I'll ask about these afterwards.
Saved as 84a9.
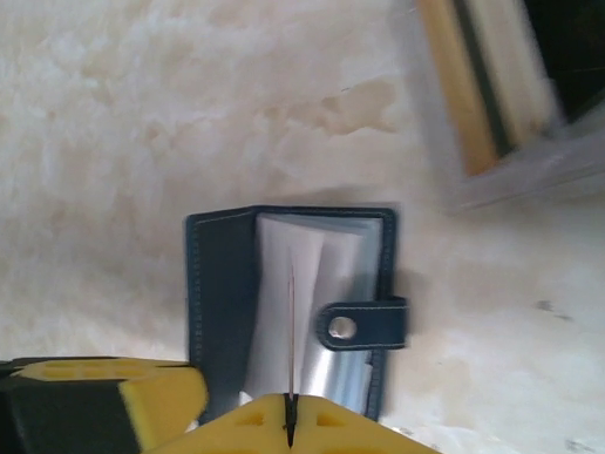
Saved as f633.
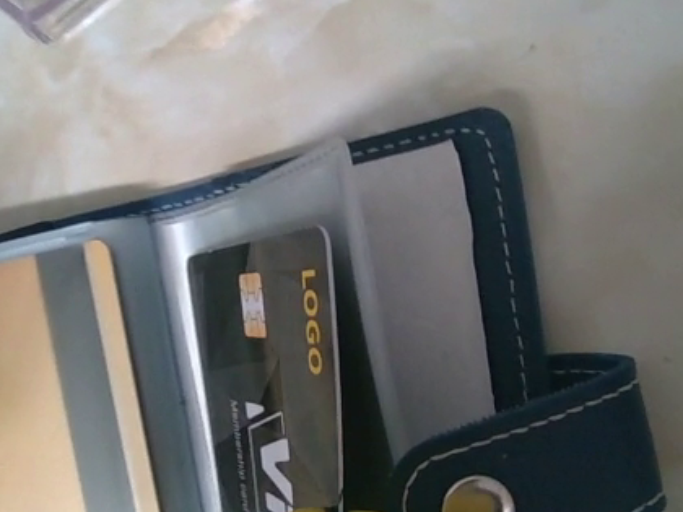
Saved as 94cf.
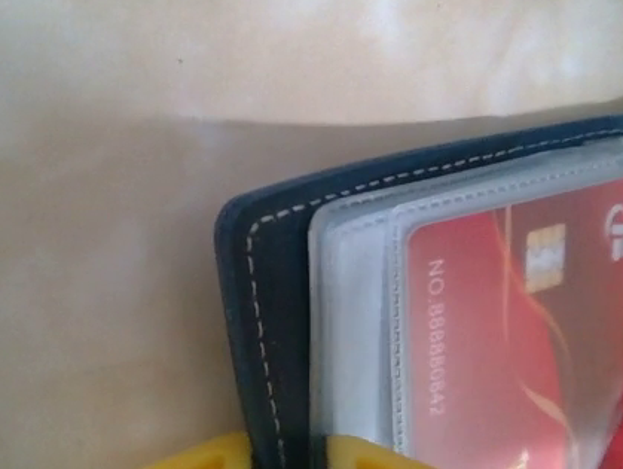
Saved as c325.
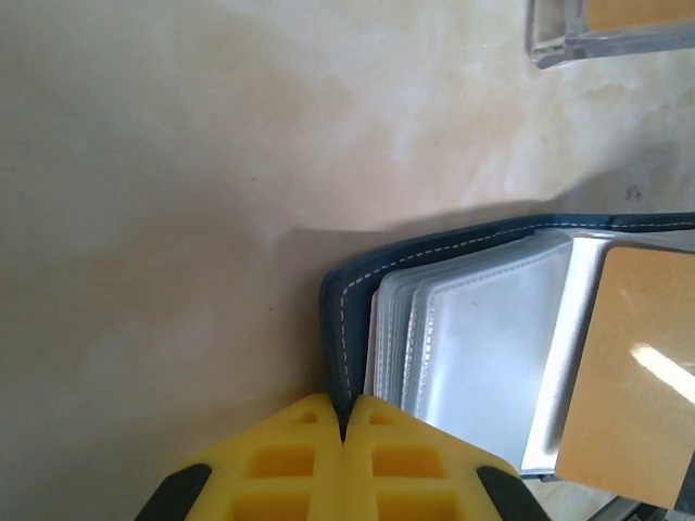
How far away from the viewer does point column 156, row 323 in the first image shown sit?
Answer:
29.8 cm
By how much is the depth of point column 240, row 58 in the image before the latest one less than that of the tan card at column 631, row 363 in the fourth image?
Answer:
4.1 cm
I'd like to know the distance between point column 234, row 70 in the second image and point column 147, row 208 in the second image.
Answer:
3.4 cm
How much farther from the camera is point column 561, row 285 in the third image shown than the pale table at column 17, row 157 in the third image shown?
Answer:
3.1 cm
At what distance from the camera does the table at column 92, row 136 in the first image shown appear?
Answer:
34.3 cm
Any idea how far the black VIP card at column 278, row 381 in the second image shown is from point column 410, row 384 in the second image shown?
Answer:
2.1 cm
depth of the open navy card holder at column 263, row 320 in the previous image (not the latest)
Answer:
8.2 cm
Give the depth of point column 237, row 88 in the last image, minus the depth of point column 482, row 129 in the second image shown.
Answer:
-3.9 cm
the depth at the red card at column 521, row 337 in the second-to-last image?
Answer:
10.1 cm
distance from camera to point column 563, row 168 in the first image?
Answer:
19.1 cm
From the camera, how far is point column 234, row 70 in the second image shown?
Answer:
12.9 cm
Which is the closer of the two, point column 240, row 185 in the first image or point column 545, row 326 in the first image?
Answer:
point column 545, row 326 in the first image
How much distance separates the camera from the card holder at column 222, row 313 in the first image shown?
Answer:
20.2 cm
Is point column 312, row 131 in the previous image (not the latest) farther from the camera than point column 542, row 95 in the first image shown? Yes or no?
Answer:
no
